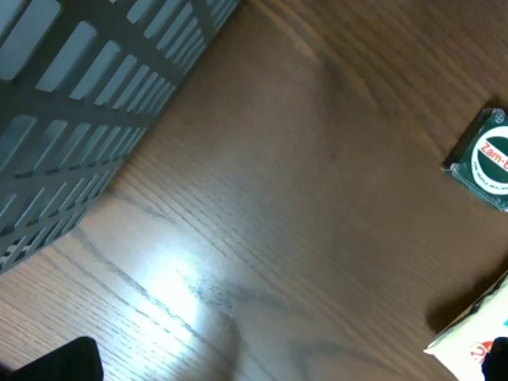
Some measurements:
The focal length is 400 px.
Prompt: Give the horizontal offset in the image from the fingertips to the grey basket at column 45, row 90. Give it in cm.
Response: 8.3 cm left

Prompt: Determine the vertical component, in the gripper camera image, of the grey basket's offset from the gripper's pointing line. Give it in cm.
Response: 5.3 cm up

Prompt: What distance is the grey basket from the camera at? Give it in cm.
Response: 13.5 cm

